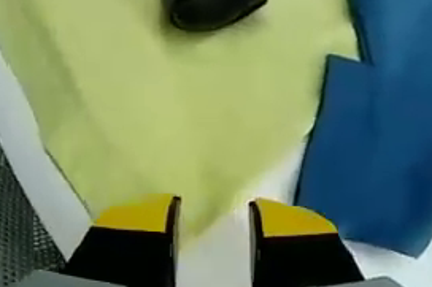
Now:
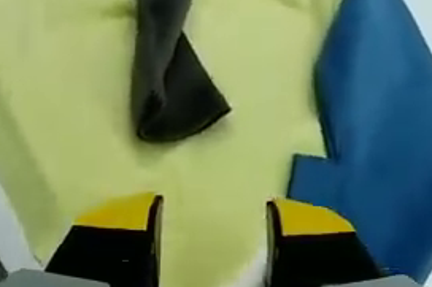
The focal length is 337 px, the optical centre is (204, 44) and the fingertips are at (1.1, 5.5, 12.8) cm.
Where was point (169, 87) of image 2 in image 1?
out of view
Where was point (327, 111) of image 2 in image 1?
[361, 18]
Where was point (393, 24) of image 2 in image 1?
out of view
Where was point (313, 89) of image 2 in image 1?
out of view
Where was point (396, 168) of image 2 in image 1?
[426, 84]
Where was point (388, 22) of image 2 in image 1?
out of view
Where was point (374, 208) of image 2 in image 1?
[404, 121]
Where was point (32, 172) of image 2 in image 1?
[56, 66]
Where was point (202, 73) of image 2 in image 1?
out of view
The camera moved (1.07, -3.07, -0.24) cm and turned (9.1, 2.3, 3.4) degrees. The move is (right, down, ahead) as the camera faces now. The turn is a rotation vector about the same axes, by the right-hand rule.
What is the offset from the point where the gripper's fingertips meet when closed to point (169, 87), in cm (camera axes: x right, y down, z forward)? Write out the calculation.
Match in image 1: out of view, so can't triangulate
Depth ≈ 18.2 cm
Right of the camera = (x - centre x) * depth / focal length = (169 - 204) * 18.2 / 337 = -1.9 cm
Down from the camera = (y - centre y) * depth / focal length = (87 - 44) * 18.2 / 337 = 2.3 cm
From the fingertips = (right, down, depth) - fingertips = (-1.9, 2.3, 18.2) - (1.1, 5.5, 12.8) = (-3.0, -3.2, 5.4) cm
Between the fingers? no
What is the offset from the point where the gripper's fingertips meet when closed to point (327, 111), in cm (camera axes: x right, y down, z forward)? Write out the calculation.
Match in image 1: (361, 18)
Lens distortion: too large to triangulate
Depth ≈ 18.1 cm
Right of the camera ≈ 7.1 cm
Down from the camera ≈ 3.9 cm
From the fingertips = (right, down, depth) - fingertips = (7.1, 3.9, 18.1) - (1.1, 5.5, 12.8) = (6.0, -1.6, 5.3) cm
Between the fingers? no
